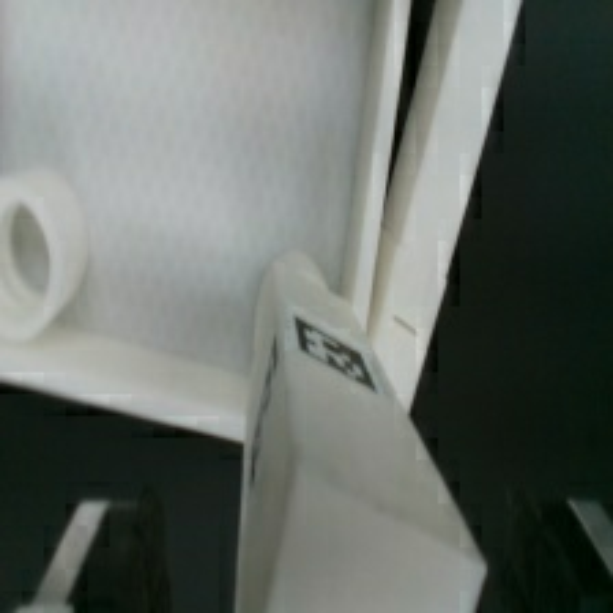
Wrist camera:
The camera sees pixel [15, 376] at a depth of 15.5 cm.
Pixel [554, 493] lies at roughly 21.5 cm from the camera.
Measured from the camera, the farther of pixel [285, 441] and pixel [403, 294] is pixel [403, 294].
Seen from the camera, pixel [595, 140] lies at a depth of 19.2 cm.
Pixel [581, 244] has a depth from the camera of 19.8 cm.
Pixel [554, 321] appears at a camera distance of 20.2 cm.
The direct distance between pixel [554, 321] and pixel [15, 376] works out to 22.4 cm.
